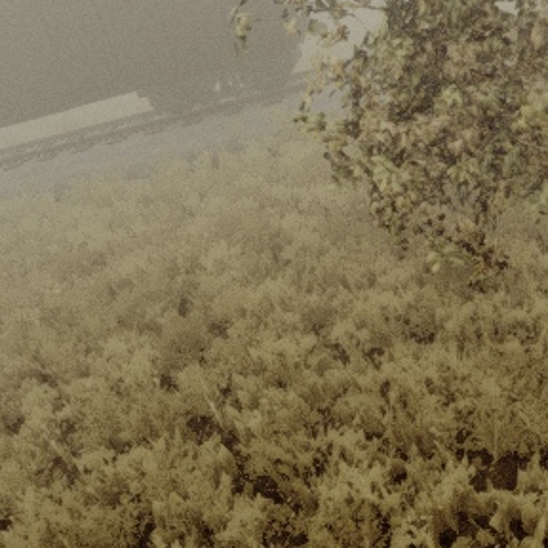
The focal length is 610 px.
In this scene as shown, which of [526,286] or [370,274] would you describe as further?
[370,274]

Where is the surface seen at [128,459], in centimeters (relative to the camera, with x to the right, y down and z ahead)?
(-119, 153, 498)

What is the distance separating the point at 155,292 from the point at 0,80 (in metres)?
9.33

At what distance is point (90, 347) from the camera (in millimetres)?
7367

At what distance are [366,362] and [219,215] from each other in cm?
480

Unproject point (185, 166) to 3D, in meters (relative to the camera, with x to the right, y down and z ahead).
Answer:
(-1.82, -2.21, 12.99)

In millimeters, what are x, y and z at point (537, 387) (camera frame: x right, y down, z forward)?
(2089, 901, 4670)

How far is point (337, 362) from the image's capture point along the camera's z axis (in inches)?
238

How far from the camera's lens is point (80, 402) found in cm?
647

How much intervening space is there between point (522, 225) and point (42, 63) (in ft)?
38.7

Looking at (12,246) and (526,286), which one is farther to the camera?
(12,246)

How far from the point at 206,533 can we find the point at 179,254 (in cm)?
439

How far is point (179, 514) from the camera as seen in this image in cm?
466

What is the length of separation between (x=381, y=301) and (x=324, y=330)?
2.93 feet

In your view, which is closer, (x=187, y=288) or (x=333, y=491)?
(x=333, y=491)

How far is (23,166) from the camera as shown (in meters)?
16.5

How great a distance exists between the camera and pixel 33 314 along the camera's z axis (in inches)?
315

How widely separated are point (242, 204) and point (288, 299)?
10.4ft

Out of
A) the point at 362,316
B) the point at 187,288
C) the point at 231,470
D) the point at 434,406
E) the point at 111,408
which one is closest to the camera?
the point at 434,406

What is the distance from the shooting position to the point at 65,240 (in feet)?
37.3

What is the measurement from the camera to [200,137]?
14.4 m

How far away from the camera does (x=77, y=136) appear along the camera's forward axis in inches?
706

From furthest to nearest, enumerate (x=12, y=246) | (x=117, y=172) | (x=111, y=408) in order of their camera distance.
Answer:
(x=117, y=172) → (x=12, y=246) → (x=111, y=408)
